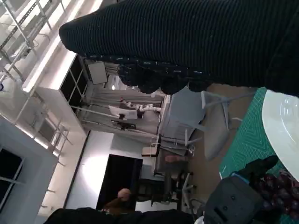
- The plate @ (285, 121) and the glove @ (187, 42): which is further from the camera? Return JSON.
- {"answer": "plate"}
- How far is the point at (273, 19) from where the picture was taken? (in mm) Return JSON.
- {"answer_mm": 60}
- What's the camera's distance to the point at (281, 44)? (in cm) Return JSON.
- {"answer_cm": 6.0}
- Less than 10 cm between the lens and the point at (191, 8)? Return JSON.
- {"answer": true}
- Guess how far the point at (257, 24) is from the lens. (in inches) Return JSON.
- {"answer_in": 2.5}
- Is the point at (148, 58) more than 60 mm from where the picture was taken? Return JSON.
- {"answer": true}
